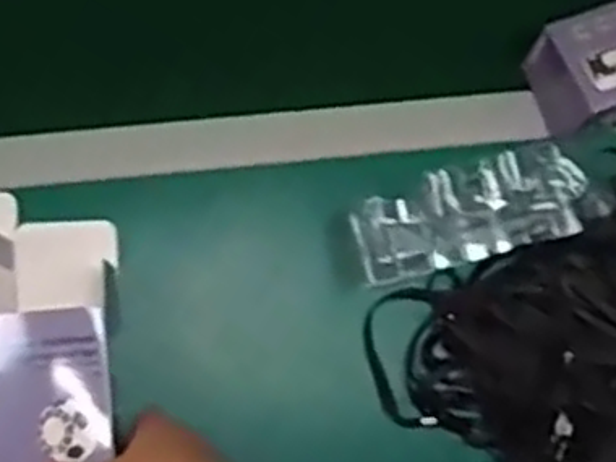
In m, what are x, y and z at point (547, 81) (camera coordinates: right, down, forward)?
(0.188, -0.119, 0.829)

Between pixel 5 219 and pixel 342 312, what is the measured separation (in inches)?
10.47

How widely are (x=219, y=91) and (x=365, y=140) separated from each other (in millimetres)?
185

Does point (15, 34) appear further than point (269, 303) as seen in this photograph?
Yes

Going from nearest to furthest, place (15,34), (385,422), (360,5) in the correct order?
(385,422)
(15,34)
(360,5)

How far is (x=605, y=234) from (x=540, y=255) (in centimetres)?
5.2

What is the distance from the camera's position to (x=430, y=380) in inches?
30.27

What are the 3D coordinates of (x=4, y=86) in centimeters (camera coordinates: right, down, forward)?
(-26.9, -12.8, 87.1)

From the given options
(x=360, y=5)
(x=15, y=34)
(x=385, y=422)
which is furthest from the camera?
(x=360, y=5)

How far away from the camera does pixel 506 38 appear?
3.157 feet

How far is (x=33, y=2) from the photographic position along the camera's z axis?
85.4 centimetres

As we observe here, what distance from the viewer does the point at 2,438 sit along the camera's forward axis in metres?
0.66

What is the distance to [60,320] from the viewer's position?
0.70m

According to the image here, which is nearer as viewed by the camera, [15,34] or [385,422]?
[385,422]

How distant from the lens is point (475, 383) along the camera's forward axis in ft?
2.54

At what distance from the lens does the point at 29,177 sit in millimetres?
766

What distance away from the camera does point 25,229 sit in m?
0.75

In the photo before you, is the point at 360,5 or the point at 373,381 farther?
the point at 360,5

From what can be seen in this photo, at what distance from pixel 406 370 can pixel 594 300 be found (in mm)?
144

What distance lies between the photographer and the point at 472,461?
30.32 inches

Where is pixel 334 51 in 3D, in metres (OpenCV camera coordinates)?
(0.024, -0.171, 0.964)

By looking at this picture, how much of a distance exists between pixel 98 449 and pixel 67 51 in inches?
15.03

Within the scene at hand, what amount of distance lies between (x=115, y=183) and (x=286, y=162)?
136 millimetres
